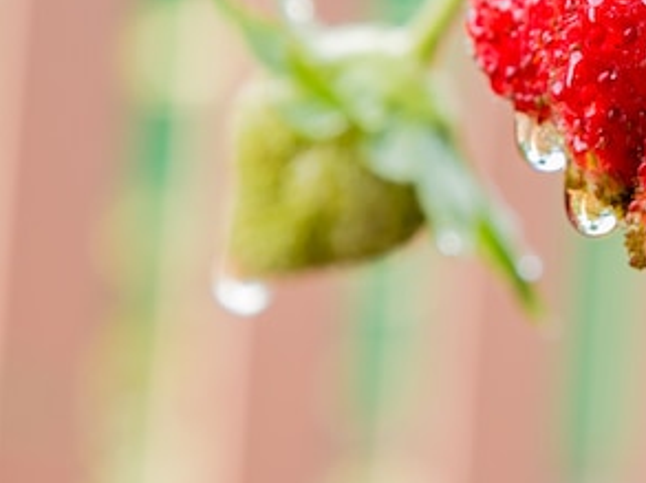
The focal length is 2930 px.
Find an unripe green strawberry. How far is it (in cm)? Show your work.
Location: (305, 195)
Endpoints: (234, 137), (384, 252)
Apparent size = √((384 - 234)² + (252 - 137)²) = 189 px
Actual size ≈ 1.8 cm
Depth = focal length · actual size / apparent size = 2930 · 1.8 / 189 = 27.9 cm
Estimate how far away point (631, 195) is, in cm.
20.4
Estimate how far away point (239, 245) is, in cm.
28.9
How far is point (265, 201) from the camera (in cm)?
28.3
